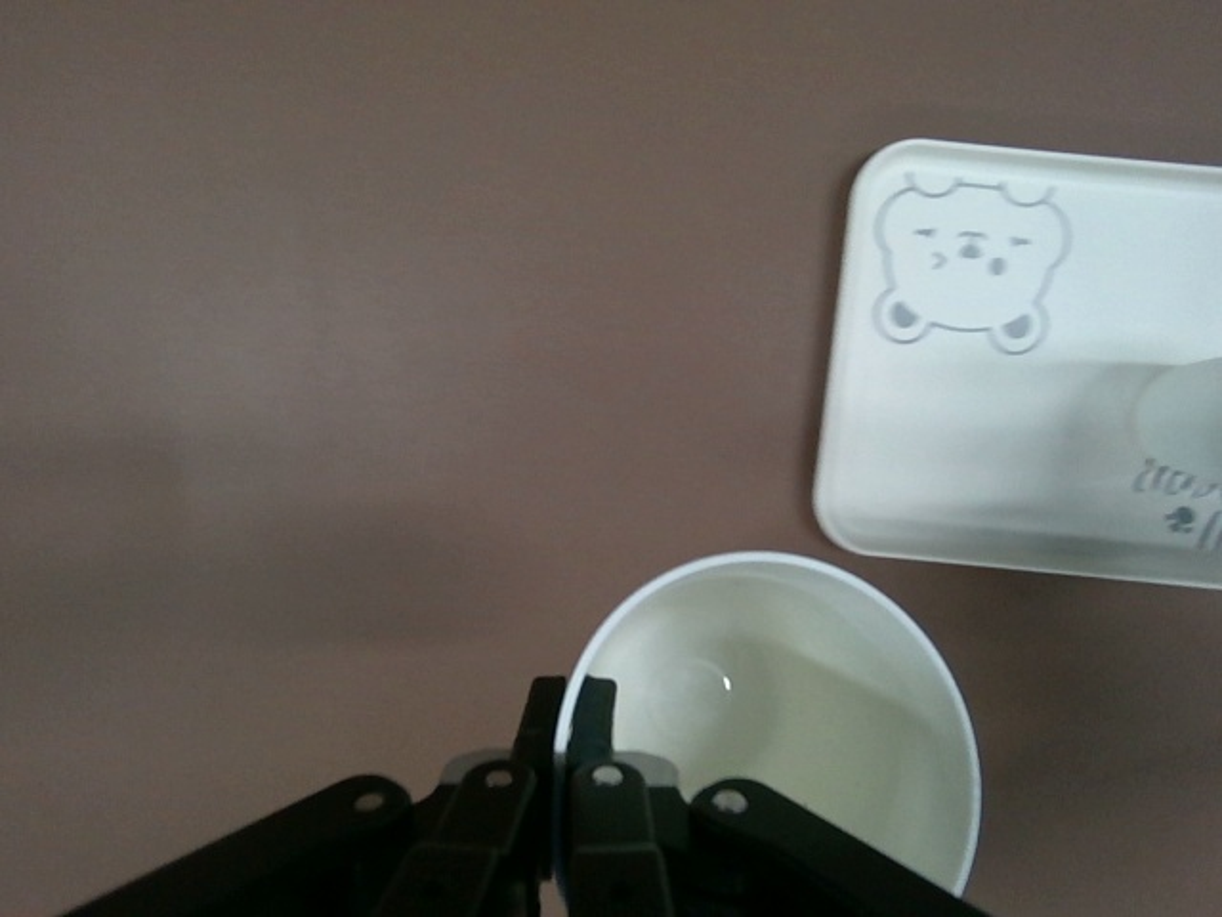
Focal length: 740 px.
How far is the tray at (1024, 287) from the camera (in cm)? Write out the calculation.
True span ≈ 22.3 cm
Edge pixels: (1014, 568), (1054, 154)
Apparent span = √((1054 − 1014)² + (568 − 154)²) = 416 px
Distance from the camera = focal length × true span ÷ apparent span = 740 × 22.3 ÷ 416 = 39.7 cm
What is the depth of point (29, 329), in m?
0.414
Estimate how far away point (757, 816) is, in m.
0.106
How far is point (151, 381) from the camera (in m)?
0.416
